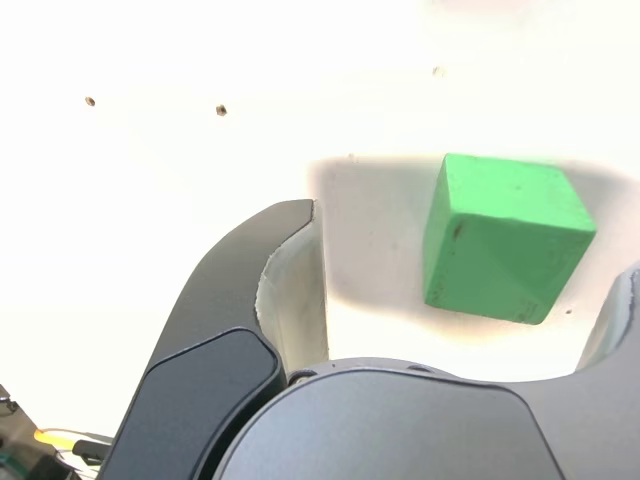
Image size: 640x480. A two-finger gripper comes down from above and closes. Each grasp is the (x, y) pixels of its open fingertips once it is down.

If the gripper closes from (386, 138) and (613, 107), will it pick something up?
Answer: No

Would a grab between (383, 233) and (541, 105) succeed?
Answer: No

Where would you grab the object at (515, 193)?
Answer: [[415, 263], [585, 161]]

